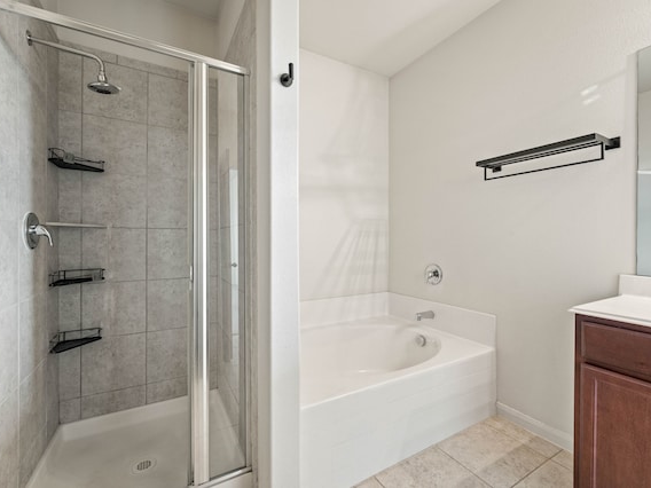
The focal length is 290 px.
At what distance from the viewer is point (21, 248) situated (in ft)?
3.97

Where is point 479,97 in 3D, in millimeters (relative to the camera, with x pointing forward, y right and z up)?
(2000, 1018, 972)

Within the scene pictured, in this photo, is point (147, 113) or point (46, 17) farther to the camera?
point (147, 113)

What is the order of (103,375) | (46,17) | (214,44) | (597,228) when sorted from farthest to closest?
1. (214,44)
2. (103,375)
3. (597,228)
4. (46,17)

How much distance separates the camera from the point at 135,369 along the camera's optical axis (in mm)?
1871

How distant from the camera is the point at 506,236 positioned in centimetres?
187

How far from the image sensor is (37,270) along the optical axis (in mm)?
1362

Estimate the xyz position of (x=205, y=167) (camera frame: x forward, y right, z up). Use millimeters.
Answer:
(1269, -532, 336)

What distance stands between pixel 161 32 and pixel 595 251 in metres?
2.96

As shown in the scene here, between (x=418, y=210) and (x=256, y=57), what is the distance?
5.40 feet

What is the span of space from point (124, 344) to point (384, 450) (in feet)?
5.51

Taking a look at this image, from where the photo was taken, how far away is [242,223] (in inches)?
54.5

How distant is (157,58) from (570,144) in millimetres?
2013

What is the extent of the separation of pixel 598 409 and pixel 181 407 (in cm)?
210

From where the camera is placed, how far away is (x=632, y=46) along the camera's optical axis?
55.5 inches

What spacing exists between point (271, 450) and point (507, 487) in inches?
43.2

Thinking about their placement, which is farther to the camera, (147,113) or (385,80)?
(385,80)

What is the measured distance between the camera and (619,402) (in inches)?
42.2

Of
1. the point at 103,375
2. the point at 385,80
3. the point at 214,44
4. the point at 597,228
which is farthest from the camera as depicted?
the point at 385,80

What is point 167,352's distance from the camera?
76.8 inches

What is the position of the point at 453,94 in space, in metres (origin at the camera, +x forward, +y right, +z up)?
(2.15, 0.91, 1.08)

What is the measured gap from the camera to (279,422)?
1.15m
